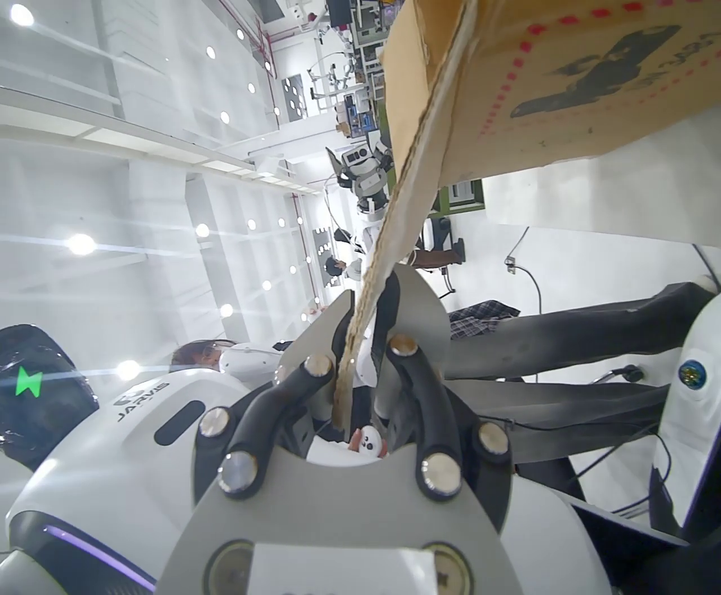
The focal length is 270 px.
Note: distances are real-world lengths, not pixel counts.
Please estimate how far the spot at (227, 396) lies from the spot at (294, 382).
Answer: Around 13.4 inches
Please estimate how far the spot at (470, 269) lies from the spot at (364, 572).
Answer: Around 116.1 inches
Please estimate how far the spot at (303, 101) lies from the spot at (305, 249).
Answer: Around 144.3 inches
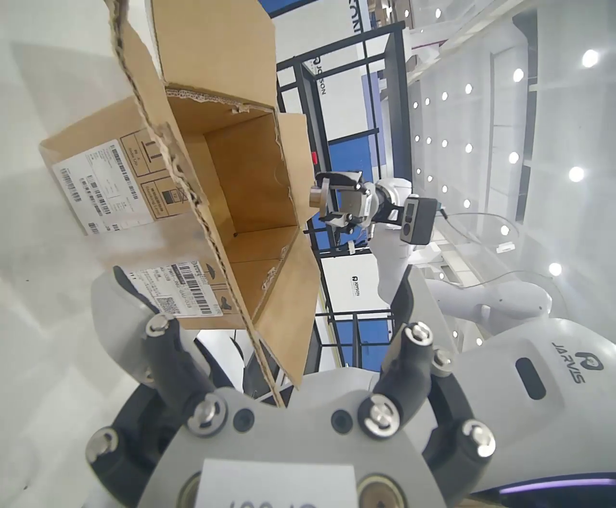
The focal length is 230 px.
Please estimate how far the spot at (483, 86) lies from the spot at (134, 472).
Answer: Around 229.6 inches
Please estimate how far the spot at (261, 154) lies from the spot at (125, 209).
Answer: Around 11.0 inches
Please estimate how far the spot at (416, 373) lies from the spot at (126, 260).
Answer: Around 11.0 inches
